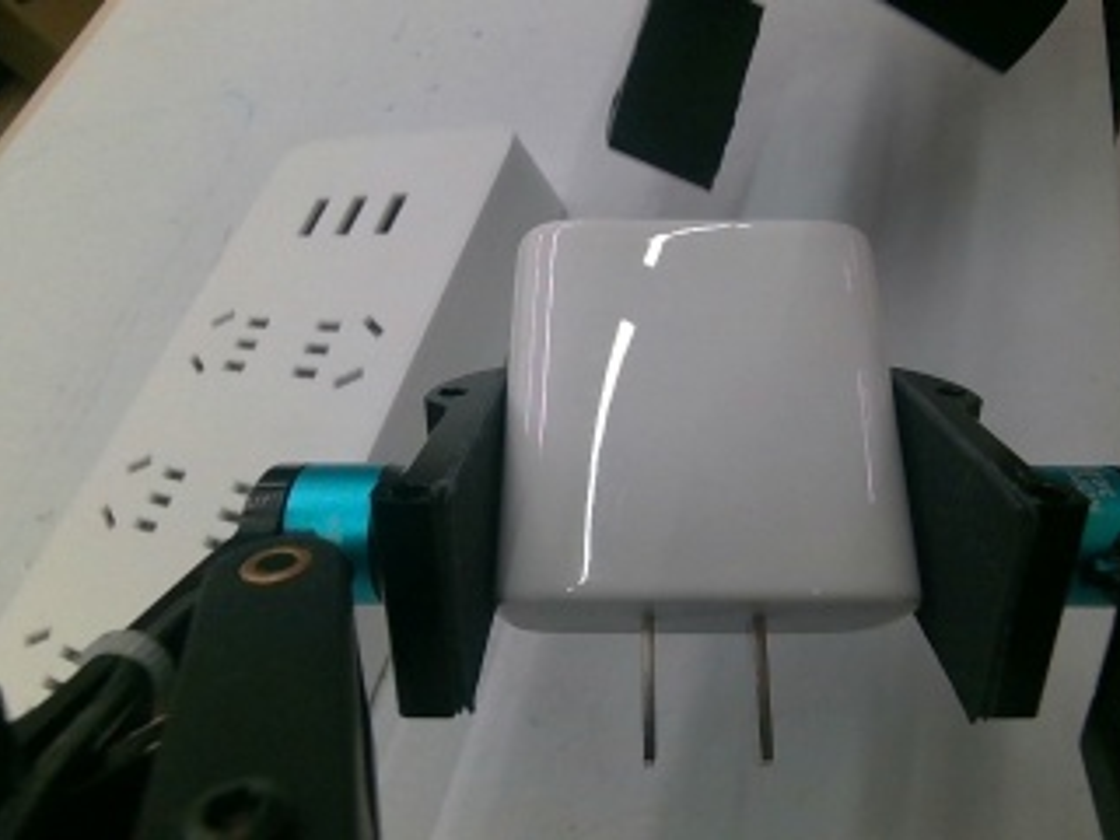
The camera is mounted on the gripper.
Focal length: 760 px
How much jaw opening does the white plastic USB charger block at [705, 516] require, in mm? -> 42 mm.
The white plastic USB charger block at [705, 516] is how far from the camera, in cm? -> 7.8 cm.
